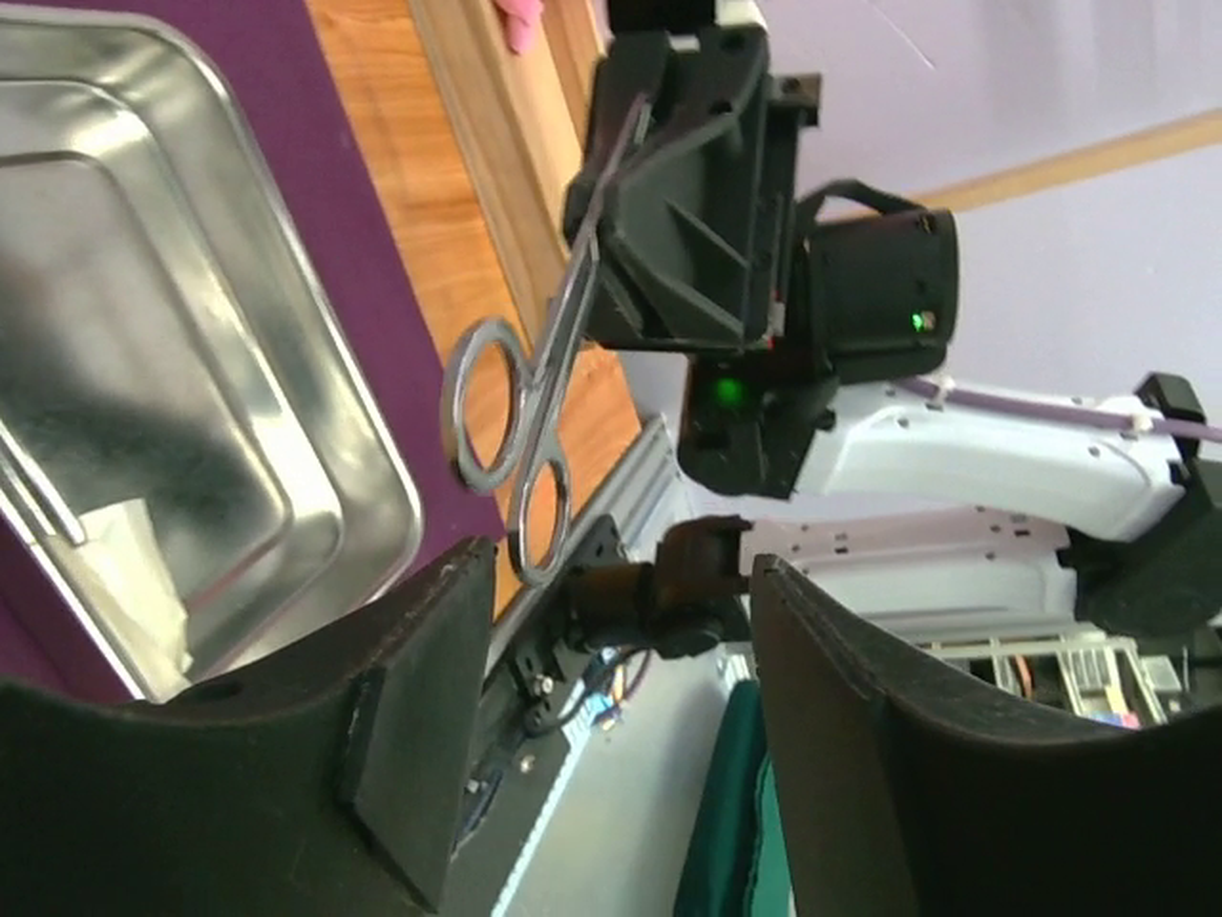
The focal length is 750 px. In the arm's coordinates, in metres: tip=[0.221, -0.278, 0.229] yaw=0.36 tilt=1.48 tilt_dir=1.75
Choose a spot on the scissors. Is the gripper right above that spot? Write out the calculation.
Scissors: at (573, 298)
Going straight down, the gripper lands at: (94, 642)
Gap right in the image: about -0.015 m (as if seen from straight overhead; perspective puts the point's pixel right of the landing spot)
Gap up in the image: about 0.057 m
Image right, in the arm's axes = (cos(yaw), sin(yaw)) = (cos(0.36), sin(0.36)) = (0.936, 0.352)
Image up, in the arm's axes = (-sin(yaw), cos(yaw)) = (-0.352, 0.936)
Move = gap right * image right + gap up * image up = -0.015 * (0.936, 0.352) + 0.057 * (-0.352, 0.936) = (-0.034, 0.048) m
Goal = tip + move = (0.221, -0.278) + (-0.034, 0.048) = (0.187, -0.230) m
Distance to move = sqrt((-0.034)^2 + 0.048^2) = 0.059 m
Lined up (within 0.02 m)? 0.059 >= 0.02, so no
